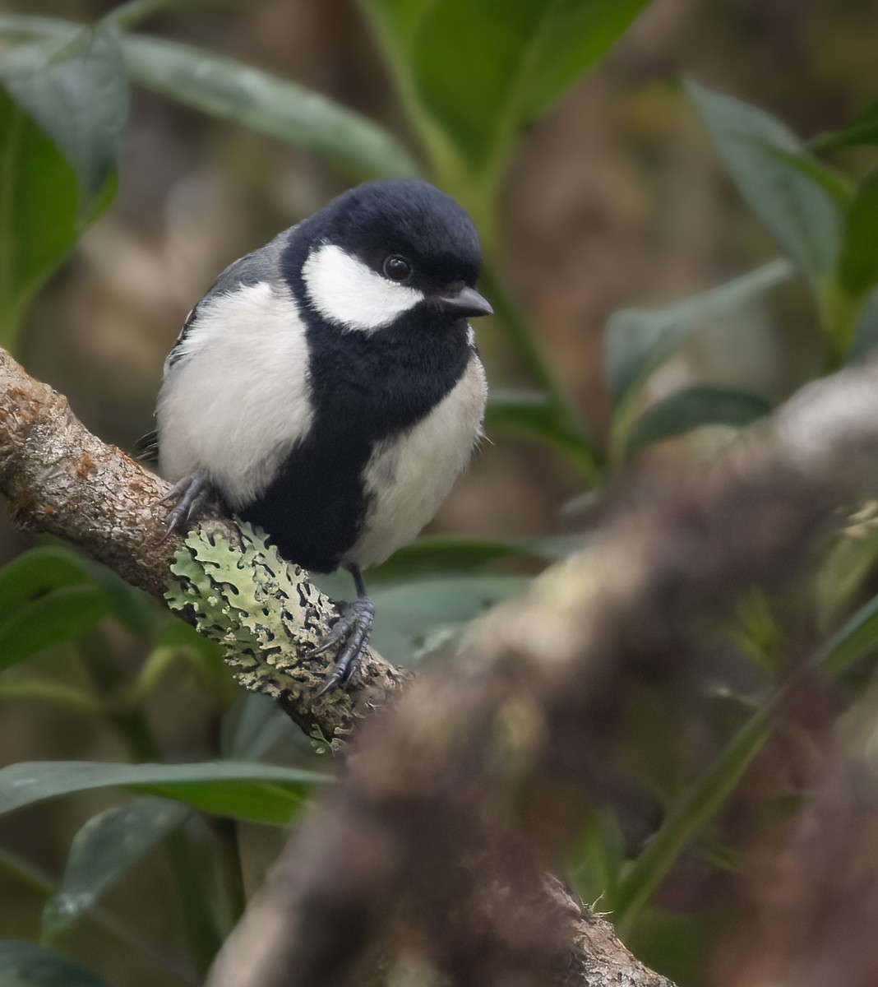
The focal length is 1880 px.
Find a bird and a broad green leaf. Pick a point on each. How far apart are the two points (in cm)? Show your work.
Bird: at (332, 388), depth ~ 32.0 cm
Broad green leaf: at (266, 105), depth ~ 35.2 cm
Offset across the image ~ 5.6 cm
Depth offset = 35.2 - 32.0 = 3.2 cm
Straight-line distance = sqrt(offset across the image**2 + depth offset**2) = sqrt(5.6**2 + 3.2**2) = 6.4 cm
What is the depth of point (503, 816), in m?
0.18
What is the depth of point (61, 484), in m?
0.26
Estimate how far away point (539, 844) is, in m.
0.19
